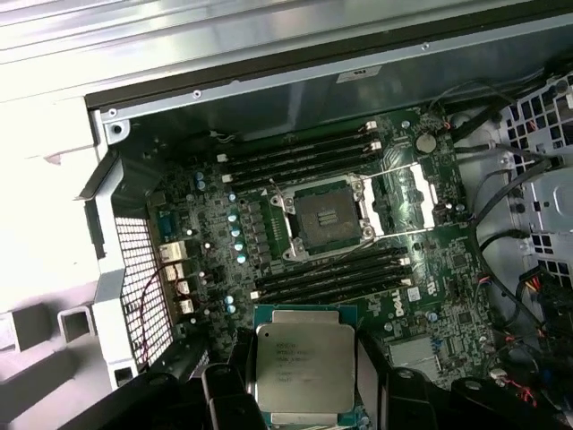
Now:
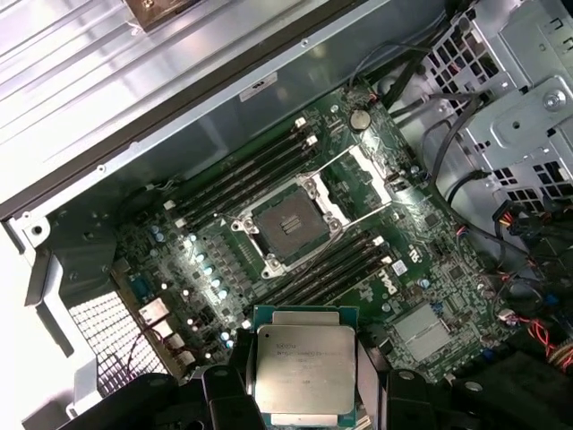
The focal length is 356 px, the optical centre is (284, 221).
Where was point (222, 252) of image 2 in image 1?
[254, 220]
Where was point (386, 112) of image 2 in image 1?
[452, 145]
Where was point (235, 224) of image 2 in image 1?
[275, 198]
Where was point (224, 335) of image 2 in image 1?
[228, 299]
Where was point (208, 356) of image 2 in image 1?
[206, 312]
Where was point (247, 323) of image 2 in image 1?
[255, 295]
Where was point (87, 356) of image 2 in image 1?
[117, 264]
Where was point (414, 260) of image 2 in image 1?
[430, 292]
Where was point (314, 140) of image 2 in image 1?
[378, 146]
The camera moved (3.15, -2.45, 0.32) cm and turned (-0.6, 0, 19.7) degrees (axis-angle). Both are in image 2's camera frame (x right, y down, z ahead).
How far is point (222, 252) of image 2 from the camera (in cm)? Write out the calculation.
In image 1: (254, 220)
Lens distortion: small
Without the rotation = (254, 220) rotated by (0.6, 0, -19.7) degrees = (255, 227)
Parallax in x = 255 − 222 = 33 px
Pixels from centre = 255 − 284 = -29 px
Depth = (focal length × move right − pixels from centre × move ahead) ÷ parallax = (356 × 3.15 − (-29) × 0.32) ÷ 33 = (1121.4 − (-9.28)) ÷ 33 = 1130.68 ÷ 33 = 34.3 cm
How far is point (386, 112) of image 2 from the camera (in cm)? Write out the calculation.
In image 1: (452, 145)
Lens distortion: small
Without the rotation = (452, 145) rotated by (0.6, 0, -19.7) degrees = (416, 89)
Parallax in x = 416 − 386 = 30 px
Pixels from centre = 416 − 284 = 132 px
Depth = (focal length × move right − pixels from centre × move ahead) ÷ parallax = (356 × 3.15 − 132 × 0.32) ÷ 30 = (1121.4 − 42.24) ÷ 30 = 1079.16 ÷ 30 = 36.0 cm
